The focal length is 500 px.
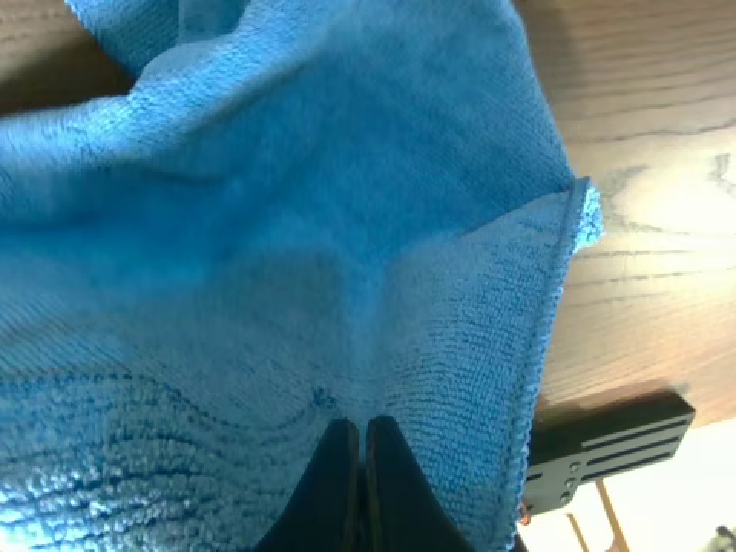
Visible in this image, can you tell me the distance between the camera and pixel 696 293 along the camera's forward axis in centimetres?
33.9

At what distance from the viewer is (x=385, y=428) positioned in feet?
0.284

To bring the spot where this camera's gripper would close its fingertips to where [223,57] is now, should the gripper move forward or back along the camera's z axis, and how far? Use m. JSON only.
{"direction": "forward", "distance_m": 0.071}

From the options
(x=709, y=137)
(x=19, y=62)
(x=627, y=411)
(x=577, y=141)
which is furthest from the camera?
(x=627, y=411)

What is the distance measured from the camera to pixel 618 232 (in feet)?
0.948

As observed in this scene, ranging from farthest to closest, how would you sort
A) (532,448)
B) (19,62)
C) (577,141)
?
(532,448) → (577,141) → (19,62)

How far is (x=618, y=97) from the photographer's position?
0.240 metres

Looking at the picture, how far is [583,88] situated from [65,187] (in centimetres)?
22.8

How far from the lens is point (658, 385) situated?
0.388 meters

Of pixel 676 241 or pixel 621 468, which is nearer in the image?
pixel 676 241

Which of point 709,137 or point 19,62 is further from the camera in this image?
point 709,137

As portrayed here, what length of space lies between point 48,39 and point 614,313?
33.2cm

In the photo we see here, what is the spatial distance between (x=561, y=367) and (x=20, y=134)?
1.075ft

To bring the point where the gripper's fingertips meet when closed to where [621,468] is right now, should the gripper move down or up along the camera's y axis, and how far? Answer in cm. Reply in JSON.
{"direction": "down", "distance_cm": 12.1}

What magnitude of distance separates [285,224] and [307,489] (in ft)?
0.558

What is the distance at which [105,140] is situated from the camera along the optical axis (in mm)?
177

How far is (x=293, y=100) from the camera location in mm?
199

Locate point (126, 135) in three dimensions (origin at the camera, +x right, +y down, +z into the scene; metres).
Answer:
(-0.088, -0.051, 0.177)

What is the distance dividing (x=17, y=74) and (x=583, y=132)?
242 mm

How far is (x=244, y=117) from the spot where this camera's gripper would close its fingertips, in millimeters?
146

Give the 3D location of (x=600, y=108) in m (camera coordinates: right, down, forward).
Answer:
(0.112, -0.081, 0.241)

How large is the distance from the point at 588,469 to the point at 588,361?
8.5cm

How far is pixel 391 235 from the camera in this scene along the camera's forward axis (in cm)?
23.3

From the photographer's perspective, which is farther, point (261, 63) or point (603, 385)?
point (603, 385)

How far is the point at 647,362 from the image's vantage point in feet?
1.205

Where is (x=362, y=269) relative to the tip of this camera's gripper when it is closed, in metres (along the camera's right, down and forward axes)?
(0.000, -0.038, 0.137)

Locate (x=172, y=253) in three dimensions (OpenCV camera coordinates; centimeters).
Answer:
(-8.6, -1.0, 21.7)
